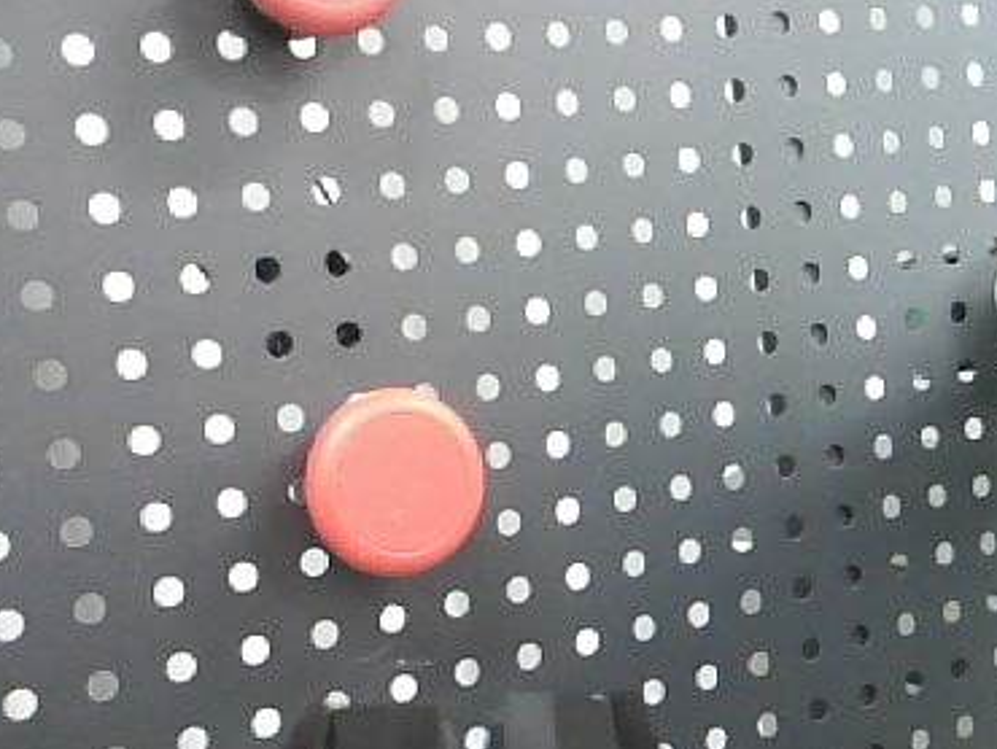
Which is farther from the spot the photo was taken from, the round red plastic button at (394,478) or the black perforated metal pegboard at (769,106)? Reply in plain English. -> Comparing how far the round red plastic button at (394,478) and the black perforated metal pegboard at (769,106) are from the camera, the farther is the black perforated metal pegboard.
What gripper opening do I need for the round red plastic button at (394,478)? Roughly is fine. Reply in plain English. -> The estimated width of the round red plastic button at (394,478) is 39 millimeters.
